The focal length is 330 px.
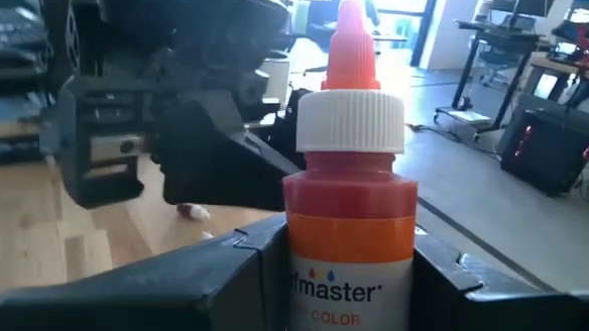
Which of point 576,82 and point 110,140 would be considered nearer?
point 110,140

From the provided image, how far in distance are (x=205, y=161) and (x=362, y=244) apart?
4.25 inches

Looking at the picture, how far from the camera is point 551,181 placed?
2.250 metres

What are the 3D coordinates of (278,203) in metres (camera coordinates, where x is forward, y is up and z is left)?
(0.153, -0.018, 0.007)

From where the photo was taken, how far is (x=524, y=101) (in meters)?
2.500

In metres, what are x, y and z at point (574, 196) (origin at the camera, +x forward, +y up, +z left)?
(2.281, -0.227, -2.068)

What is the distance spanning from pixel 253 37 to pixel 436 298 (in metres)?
0.173

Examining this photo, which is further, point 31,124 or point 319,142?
point 31,124

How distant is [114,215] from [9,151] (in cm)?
23.4

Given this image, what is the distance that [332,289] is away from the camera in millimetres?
70

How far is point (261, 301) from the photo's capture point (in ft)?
0.205

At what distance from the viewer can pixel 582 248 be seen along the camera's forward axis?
1.777m

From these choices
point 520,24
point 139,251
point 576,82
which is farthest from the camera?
point 520,24

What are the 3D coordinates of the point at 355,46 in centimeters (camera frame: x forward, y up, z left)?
(7.7, 2.8, -1.5)

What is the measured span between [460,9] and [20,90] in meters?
5.112

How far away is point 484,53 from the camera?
3303 mm

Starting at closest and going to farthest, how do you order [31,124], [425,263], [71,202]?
[425,263]
[71,202]
[31,124]

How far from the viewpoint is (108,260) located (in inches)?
15.44

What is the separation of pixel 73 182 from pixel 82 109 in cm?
3.3

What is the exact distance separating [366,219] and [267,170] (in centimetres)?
8.5

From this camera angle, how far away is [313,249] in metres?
0.072

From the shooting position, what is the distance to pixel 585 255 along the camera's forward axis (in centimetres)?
172.7

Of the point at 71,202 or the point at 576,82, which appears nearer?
the point at 71,202
